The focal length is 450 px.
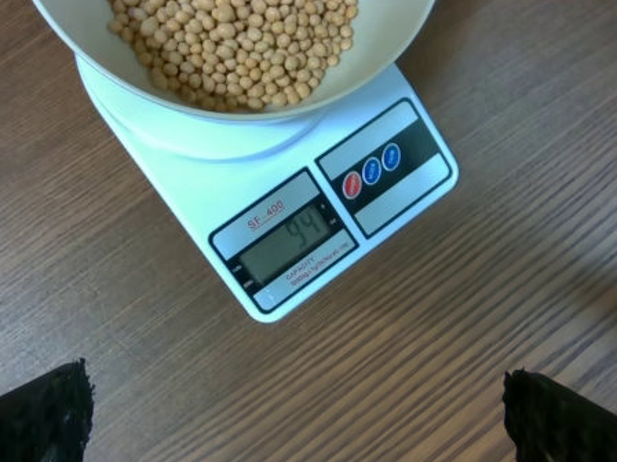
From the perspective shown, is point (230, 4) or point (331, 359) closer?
point (230, 4)

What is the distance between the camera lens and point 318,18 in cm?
22.6

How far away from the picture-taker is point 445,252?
28.1cm

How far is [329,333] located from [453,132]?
5.85 inches

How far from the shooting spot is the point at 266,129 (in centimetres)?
23.1

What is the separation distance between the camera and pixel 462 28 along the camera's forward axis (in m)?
0.287

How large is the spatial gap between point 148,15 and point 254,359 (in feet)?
0.629

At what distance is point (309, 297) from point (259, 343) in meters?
0.040

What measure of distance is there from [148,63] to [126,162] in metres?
0.065

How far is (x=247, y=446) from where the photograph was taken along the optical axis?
0.261 m

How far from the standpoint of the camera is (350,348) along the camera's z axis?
27.1 cm

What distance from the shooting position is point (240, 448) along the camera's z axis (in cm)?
26.0

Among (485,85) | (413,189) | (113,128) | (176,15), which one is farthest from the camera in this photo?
(485,85)

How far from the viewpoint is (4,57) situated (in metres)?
0.249

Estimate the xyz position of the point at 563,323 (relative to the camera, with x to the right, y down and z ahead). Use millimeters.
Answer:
(168, 61, 291)

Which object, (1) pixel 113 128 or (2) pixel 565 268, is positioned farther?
(2) pixel 565 268

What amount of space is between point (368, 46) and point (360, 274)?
0.424 ft

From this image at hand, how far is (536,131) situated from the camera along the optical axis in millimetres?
292

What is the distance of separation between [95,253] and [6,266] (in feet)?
0.157

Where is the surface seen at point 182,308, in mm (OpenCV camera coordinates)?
(-73, 45, 258)

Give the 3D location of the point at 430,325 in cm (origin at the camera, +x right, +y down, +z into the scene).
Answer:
(7.6, 5.9, 27.8)

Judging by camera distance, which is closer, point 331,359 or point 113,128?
point 113,128

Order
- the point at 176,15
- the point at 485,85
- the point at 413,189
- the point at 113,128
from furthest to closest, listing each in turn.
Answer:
the point at 485,85, the point at 413,189, the point at 113,128, the point at 176,15
